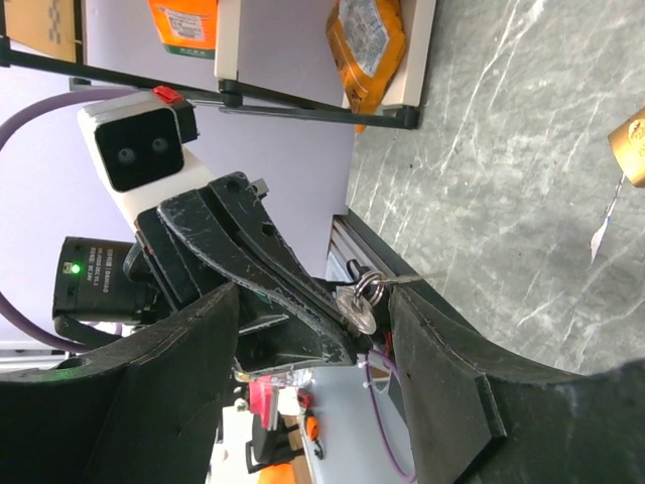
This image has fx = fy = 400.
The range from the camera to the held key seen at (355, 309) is 15.6 cm.
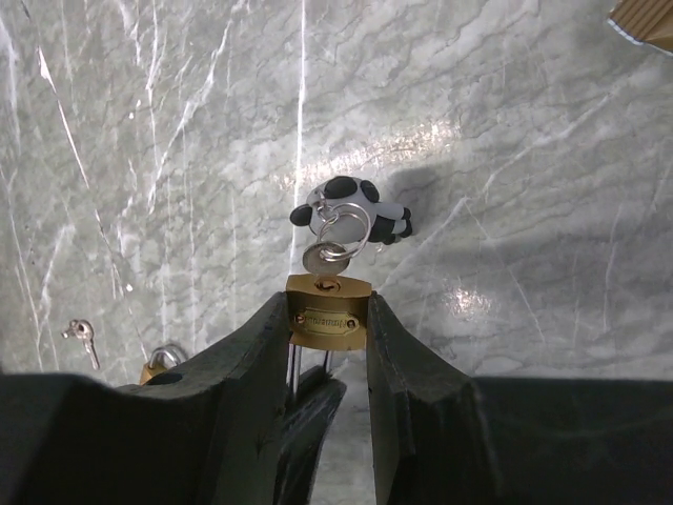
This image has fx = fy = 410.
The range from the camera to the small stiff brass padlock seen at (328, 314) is 14.8 cm.
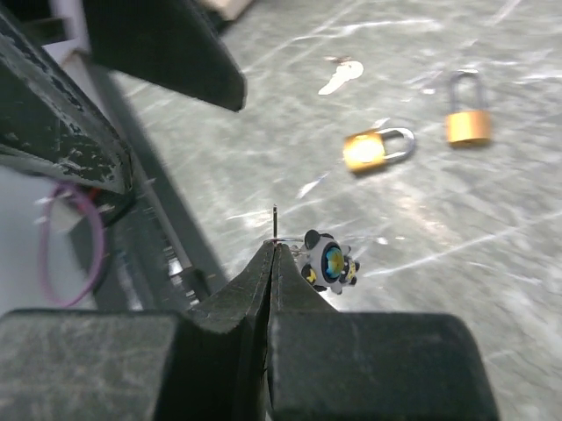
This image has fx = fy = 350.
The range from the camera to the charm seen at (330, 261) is 17.9 cm.
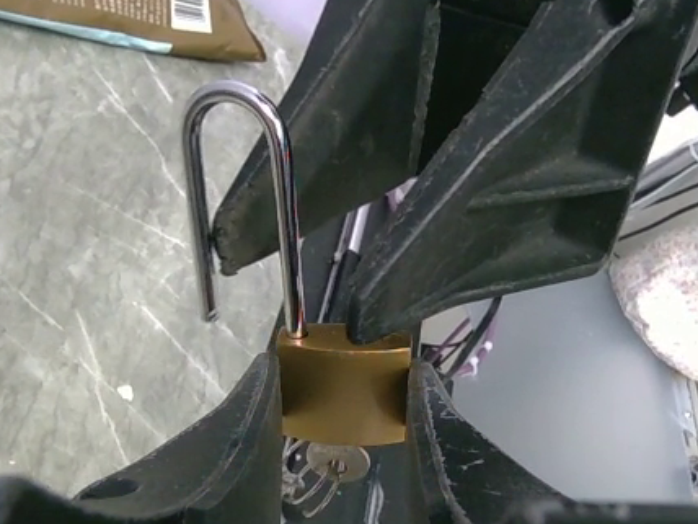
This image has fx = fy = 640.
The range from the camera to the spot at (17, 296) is 35.9 cm.
